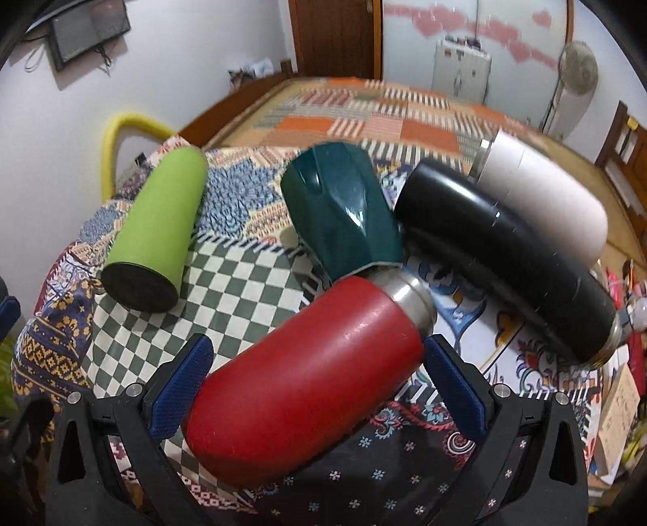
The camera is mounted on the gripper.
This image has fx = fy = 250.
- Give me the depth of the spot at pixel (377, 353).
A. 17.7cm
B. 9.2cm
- B
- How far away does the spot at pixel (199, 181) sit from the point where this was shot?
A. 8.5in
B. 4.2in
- A
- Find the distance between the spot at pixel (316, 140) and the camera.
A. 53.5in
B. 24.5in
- B
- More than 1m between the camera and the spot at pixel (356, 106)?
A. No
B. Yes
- A
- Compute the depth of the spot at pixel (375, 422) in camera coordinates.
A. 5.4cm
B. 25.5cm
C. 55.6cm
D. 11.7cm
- D
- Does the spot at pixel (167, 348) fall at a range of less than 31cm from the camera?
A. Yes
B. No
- A
